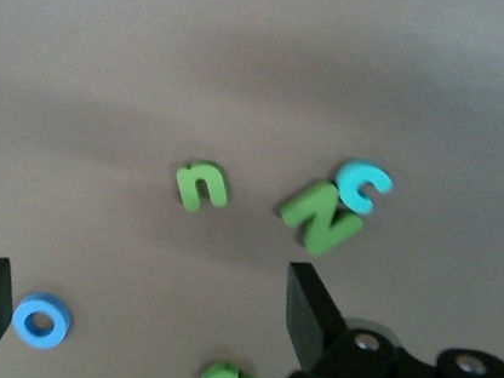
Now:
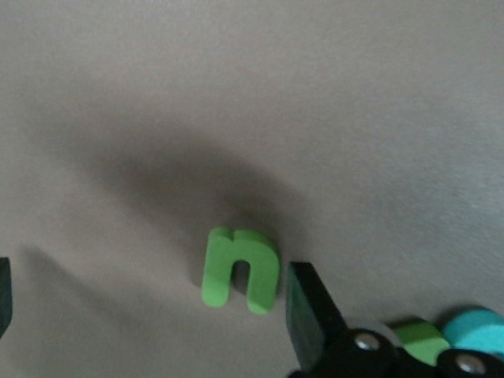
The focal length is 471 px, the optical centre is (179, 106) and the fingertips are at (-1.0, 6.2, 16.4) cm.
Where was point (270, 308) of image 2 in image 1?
[226, 203]
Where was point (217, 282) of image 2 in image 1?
[190, 196]
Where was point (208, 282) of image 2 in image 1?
[185, 197]
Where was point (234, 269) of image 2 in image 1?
[197, 185]
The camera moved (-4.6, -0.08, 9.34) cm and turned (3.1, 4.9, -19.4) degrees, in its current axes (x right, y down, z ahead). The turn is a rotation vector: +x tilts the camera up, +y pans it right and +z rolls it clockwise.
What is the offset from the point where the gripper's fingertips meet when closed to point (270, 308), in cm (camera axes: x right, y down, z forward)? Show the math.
In image 1: (226, 203)
Lens distortion: small
With the camera's turn undone = (226, 203) rotated by (-3.1, -4.9, 19.4) degrees = (147, 233)
Disparity in x = 147 - 270 = -123 px
Pixels from centre = 147 - 179 = -32 px
Depth = (focal length * move right - pixels from centre * move ahead) / disparity = (471 * (-4.6) - (-32) * 9.34) / (-123) = (-2166.6 - (-298.88)) / (-123) = -1867.72 / (-123) = 15.2 cm
Right of the camera = (x - centre x) * depth / focal length = (270 - 179) * 15.2 / 471 = 2.9 cm
Down from the camera = (y - centre y) * depth / focal length = (308 - 106) * 15.2 / 471 = 6.5 cm
From the fingertips = (right, down, depth) - fingertips = (2.9, 6.5, 15.2) - (-1.0, 6.2, 16.4) = (3.9, 0.3, -1.2) cm
Between the fingers? maybe
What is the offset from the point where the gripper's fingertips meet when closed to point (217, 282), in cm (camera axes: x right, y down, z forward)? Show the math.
In image 1: (190, 196)
Lens distortion: small
With the camera's turn undone = (190, 196) rotated by (-3.1, -4.9, 19.4) degrees = (115, 214)
Disparity in x = 115 - 217 = -102 px
Pixels from centre = 115 - 179 = -64 px
Depth = (focal length * move right - pixels from centre * move ahead) / disparity = (471 * (-4.6) - (-64) * 9.34) / (-102) = (-2166.6 - (-597.76)) / (-102) = -1568.84 / (-102) = 15.4 cm
Right of the camera = (x - centre x) * depth / focal length = (217 - 179) * 15.4 / 471 = 1.2 cm
Down from the camera = (y - centre y) * depth / focal length = (282 - 106) * 15.4 / 471 = 5.8 cm
From the fingertips = (right, down, depth) - fingertips = (1.2, 5.8, 15.4) - (-1.0, 6.2, 16.4) = (2.2, -0.4, -1.0) cm
Between the fingers? maybe
